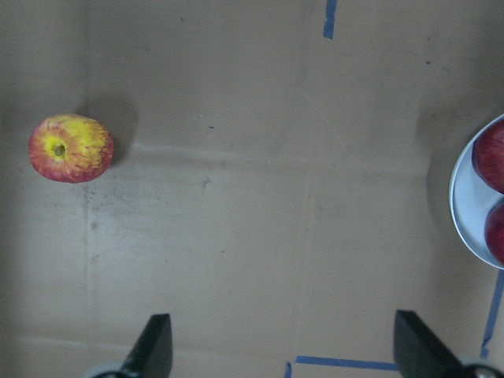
The plate at [473, 198] sits 34 centimeters from the gripper's fingertips.
Along its own axes, the gripper should go toward the dark red apple at [489, 145] by 22 centimeters to the right and 8 centimeters up.
In the gripper's forward direction, the gap from the tips to the dark red apple at [489, 145] measures 20 centimeters.
